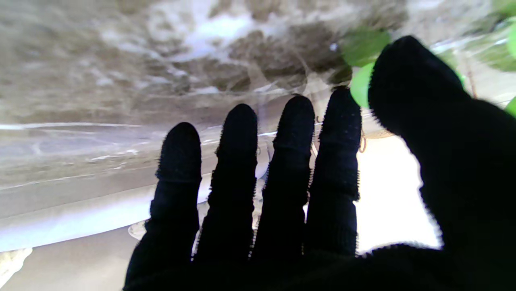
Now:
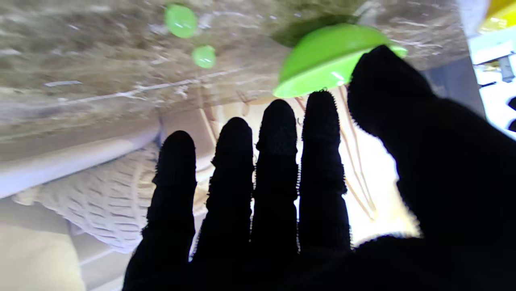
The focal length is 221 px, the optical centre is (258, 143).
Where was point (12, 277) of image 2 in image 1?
out of view
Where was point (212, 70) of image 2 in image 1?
hidden
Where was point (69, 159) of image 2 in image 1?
hidden
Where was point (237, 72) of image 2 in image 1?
hidden
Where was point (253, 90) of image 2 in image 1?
hidden
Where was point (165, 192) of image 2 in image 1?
on the gripper
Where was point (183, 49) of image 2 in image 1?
hidden
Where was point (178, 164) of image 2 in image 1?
on the gripper
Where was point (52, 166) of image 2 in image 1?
hidden
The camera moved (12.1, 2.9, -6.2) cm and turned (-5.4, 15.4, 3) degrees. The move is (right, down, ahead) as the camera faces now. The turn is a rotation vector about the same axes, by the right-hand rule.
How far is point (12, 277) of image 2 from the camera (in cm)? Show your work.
Match in image 1: out of view, so can't triangulate
Depth ~ 29.9 cm
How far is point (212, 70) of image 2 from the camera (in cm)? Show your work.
Match in image 1: hidden, so can't triangulate
Depth ~ 26.6 cm
